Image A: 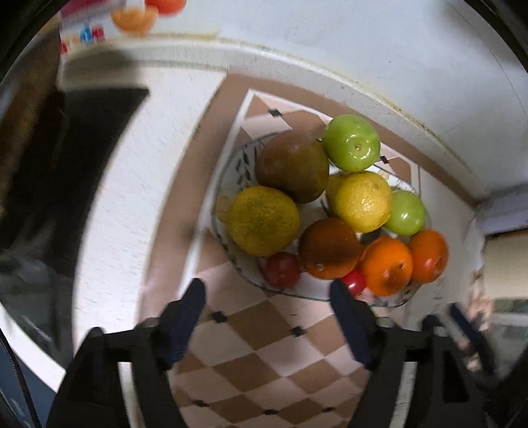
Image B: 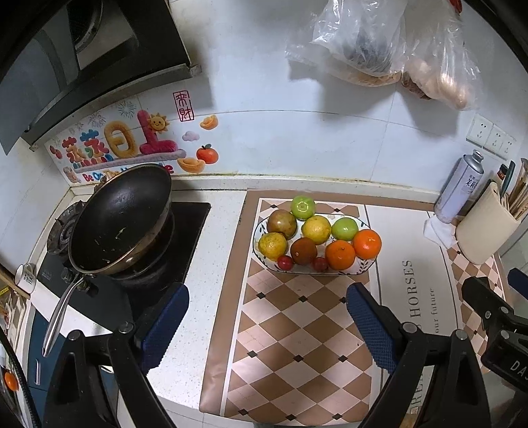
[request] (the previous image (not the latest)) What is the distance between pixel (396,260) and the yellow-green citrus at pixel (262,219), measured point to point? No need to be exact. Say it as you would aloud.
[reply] Fourteen centimetres
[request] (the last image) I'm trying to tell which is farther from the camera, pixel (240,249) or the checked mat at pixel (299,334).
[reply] Pixel (240,249)
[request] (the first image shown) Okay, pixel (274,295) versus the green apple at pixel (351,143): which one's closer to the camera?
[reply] The green apple at pixel (351,143)
